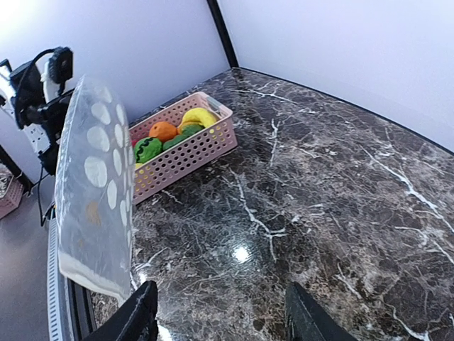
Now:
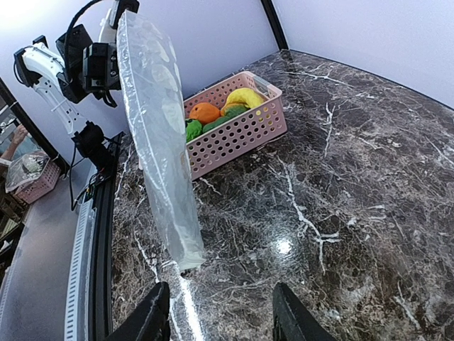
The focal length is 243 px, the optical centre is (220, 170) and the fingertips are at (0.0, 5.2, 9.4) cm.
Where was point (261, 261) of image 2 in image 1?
[222, 257]
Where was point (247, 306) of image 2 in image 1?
[214, 294]
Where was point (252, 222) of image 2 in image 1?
[211, 225]
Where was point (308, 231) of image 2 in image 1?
[259, 229]
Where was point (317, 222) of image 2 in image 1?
[266, 221]
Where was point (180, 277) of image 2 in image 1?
[154, 277]
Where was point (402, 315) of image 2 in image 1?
[344, 288]
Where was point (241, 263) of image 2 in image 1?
[205, 260]
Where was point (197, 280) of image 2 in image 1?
[169, 278]
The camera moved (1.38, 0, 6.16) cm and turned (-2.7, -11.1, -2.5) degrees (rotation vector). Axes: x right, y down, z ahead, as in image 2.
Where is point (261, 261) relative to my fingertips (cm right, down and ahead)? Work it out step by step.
Match in image 1: (222, 257)
Lens distortion: too large to triangulate
Depth by eye ≈ 29.4 cm
Right of the camera ≈ 5.2 cm
Down from the camera ≈ 11.6 cm
Offset = (right, down, depth) - fingertips = (5.2, 11.6, 29.4) - (0.0, 5.2, 9.4) = (5.2, 6.4, 20.0) cm
Between the fingers? no
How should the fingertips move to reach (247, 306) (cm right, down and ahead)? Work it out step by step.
Match in image 1: (214, 294)
Lens distortion: too large to triangulate
Depth by eye ≈ 25.7 cm
Right of the camera ≈ 3.3 cm
Down from the camera ≈ 16.0 cm
Offset = (right, down, depth) - fingertips = (3.3, 16.0, 25.7) - (0.0, 5.2, 9.4) = (3.3, 10.8, 16.3) cm
Between the fingers? no
